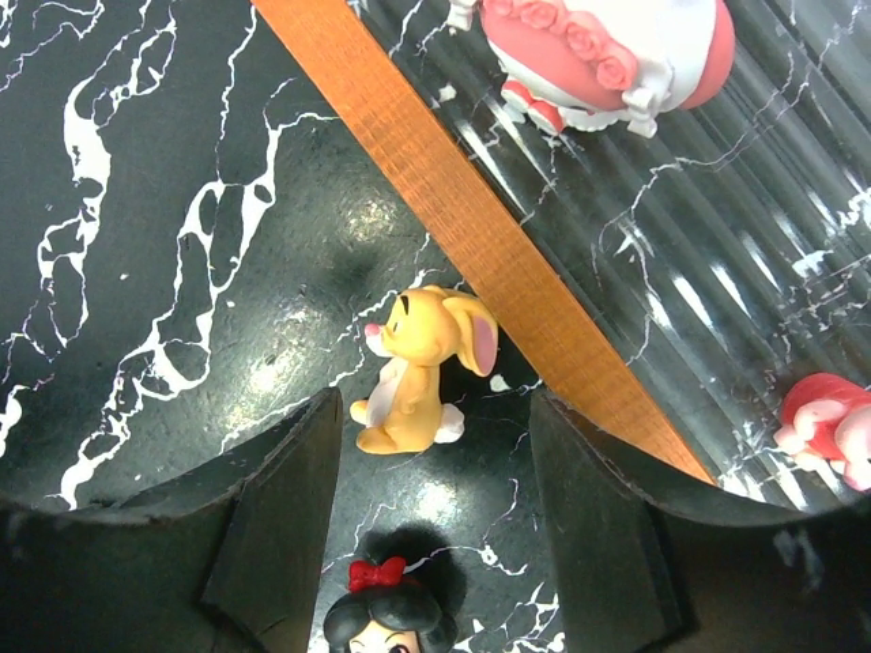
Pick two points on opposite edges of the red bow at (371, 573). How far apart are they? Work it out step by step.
Real size ~ 1.7 cm
Edges: (350, 576), (403, 571)
Size in the image = sqrt((403 - 350)**2 + (576 - 571)**2) = 53 px
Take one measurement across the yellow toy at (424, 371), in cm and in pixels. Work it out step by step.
Real size ~ 4.8 cm
Edges: (410, 452), (440, 289)
Size in the image = sqrt((440 - 410)**2 + (452 - 289)**2) = 166 px
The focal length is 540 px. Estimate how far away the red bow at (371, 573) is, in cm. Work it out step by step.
Distance = focal length * real size / size in the image = 540 * 1.7 / 53 = 17.3 cm
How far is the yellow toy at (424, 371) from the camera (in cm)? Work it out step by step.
Distance = focal length * real size / size in the image = 540 * 4.8 / 166 = 15.6 cm
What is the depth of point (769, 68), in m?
0.15
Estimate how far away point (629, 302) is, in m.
0.16
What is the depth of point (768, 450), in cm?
16.0
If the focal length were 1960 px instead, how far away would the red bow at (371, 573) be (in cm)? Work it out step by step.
Distance = focal length * real size / size in the image = 1960 * 1.7 / 53 = 62.9 cm
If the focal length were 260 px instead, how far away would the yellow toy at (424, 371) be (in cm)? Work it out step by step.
Distance = focal length * real size / size in the image = 260 * 4.8 / 166 = 7.5 cm
